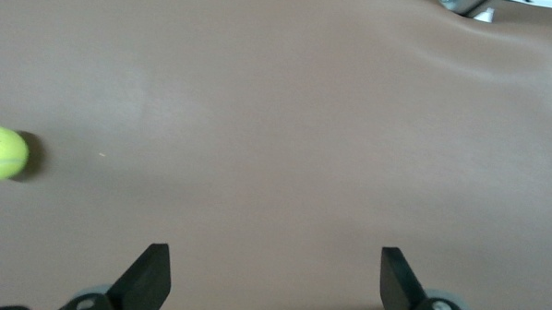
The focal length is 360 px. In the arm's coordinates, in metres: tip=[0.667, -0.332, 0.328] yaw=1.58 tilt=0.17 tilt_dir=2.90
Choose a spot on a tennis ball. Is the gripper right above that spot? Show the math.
Tennis ball: pixel (13, 146)
Spot straight below the gripper: (281, 195)
Error right in the picture: about -0.334 m
Error up in the picture: about 0.073 m
Picture right, in the arm's axes = (cos(yaw), sin(yaw)) = (cos(1.58), sin(1.58)) = (-0.009, 1.000)
Picture up, in the arm's axes = (-sin(yaw), cos(yaw)) = (-1.000, -0.009)
Move = error right * picture right + error up * picture up = -0.334 * (-0.009, 1.000) + 0.073 * (-1.000, -0.009) = (-0.070, -0.335) m
Target = tip + move = (0.667, -0.332) + (-0.070, -0.335) = (0.597, -0.667) m
Length of the move = sqrt((-0.070)^2 + (-0.335)^2) = 0.342 m
Lined up (within 0.02 m)? 0.342 >= 0.02, so no
